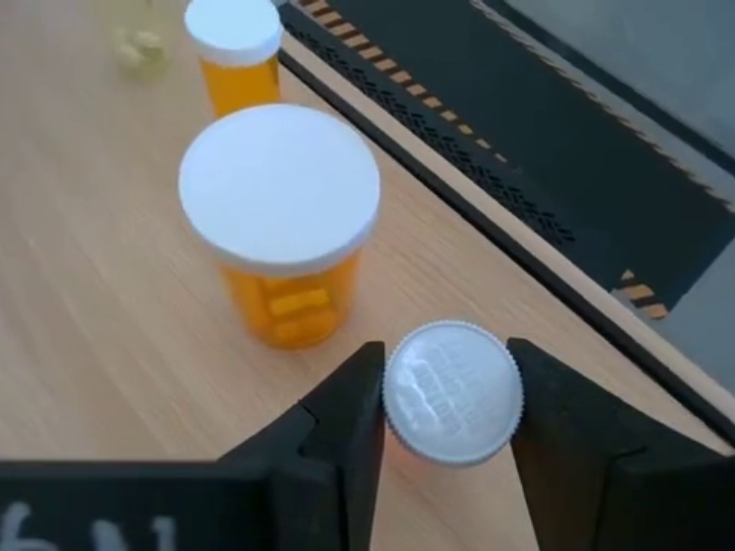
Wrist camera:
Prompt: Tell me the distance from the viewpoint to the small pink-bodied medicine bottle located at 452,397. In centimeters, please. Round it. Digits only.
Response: 9

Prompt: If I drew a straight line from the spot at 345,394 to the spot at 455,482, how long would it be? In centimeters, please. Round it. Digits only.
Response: 9

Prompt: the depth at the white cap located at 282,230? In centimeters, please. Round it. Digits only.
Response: 11

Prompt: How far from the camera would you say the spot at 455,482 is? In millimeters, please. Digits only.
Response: 149

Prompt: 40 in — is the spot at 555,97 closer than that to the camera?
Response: No.

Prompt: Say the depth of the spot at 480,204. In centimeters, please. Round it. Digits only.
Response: 21

